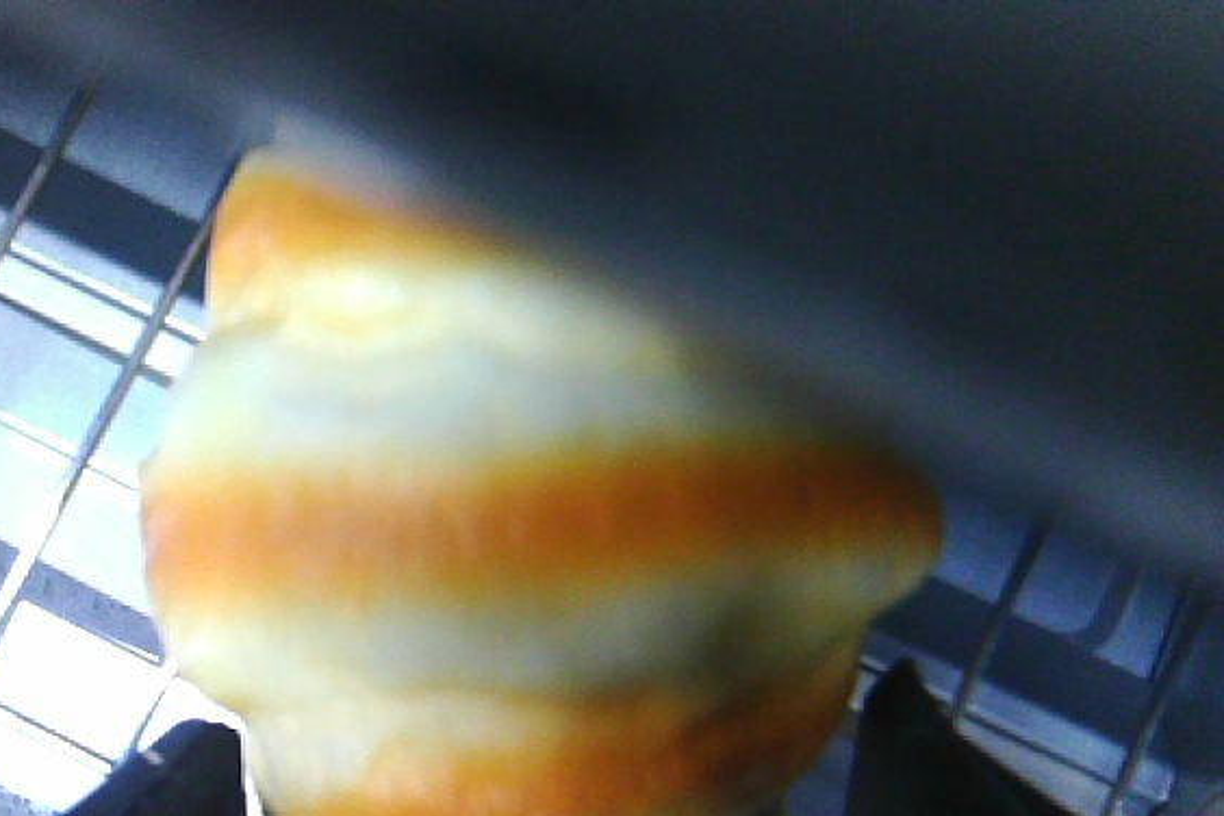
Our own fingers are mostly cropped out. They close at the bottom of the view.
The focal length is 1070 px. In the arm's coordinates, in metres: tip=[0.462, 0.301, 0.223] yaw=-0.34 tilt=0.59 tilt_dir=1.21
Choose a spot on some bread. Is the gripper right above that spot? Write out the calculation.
Bread: at (526, 584)
Going straight down, the gripper lands at: (550, 788)
Error right in the image ≈ -0.002 m
Error up in the image ≈ 0.017 m
Image right, in the arm's axes = (cos(yaw), sin(yaw)) = (cos(-0.34), sin(-0.34)) = (0.943, -0.333)
Image up, in the arm's axes = (-sin(yaw), cos(yaw)) = (0.333, 0.943)
Move = error right × image right + error up × image up = -0.002 × (0.943, -0.333) + 0.017 × (0.333, 0.943) = (0.004, 0.017) m
Target = tip + move = (0.462, 0.301) + (0.004, 0.017) = (0.466, 0.318) m
Length of the move = √(0.004² + 0.017²) = 0.017 m
Lined up (within 0.02 m)? 0.017 < 0.02, so yes
